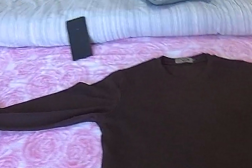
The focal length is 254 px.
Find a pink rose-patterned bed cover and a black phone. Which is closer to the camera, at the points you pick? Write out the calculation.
Pink rose-patterned bed cover: at (41, 154), depth ≈ 62.9 cm
Black phone: at (81, 36), depth ≈ 88.2 cm
Compare the depths: 62.9 < 88.2
Closer to the camera: pink rose-patterned bed cover
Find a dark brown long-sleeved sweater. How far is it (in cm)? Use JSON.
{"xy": [188, 127], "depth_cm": 62.0}
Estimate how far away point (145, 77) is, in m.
0.764
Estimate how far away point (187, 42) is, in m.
0.865
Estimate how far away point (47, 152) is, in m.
0.631
